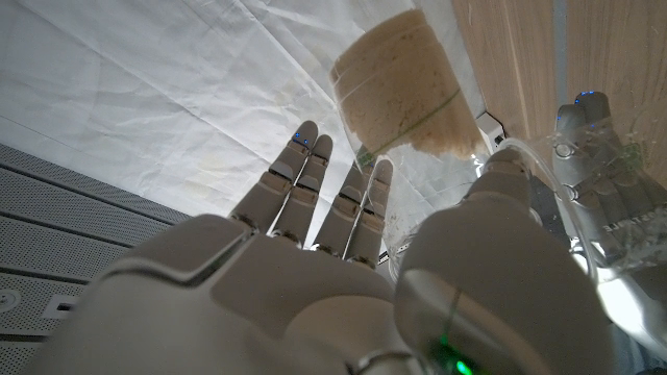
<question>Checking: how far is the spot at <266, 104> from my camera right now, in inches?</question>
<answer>21.5 inches.</answer>
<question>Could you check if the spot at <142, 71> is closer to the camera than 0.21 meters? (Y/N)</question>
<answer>N.</answer>
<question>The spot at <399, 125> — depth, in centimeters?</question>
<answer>10.4 centimeters.</answer>
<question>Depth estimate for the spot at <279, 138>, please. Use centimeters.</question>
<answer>60.8 centimeters.</answer>
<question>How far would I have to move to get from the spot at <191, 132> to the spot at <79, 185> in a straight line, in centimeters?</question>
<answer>100.1 centimeters.</answer>
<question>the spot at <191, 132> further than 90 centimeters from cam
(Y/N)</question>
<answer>N.</answer>
